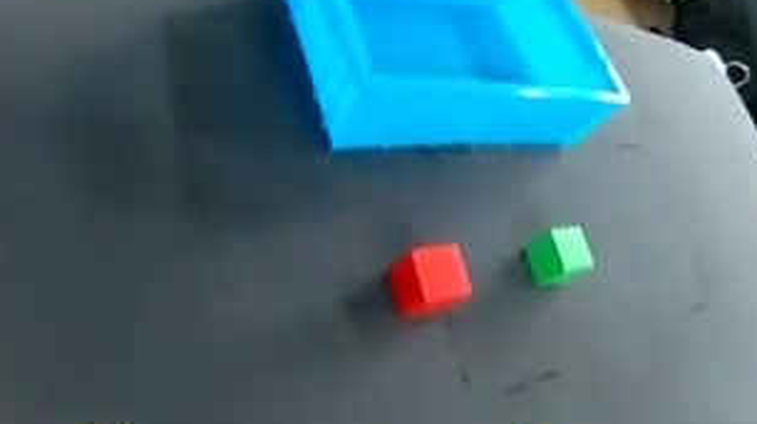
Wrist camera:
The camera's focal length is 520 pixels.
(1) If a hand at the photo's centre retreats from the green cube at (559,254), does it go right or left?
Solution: left
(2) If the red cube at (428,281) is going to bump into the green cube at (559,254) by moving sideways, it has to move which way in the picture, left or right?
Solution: right
